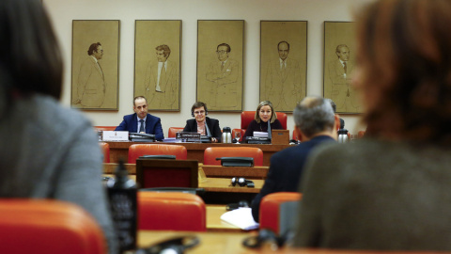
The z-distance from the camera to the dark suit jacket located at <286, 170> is 4787 millimeters.
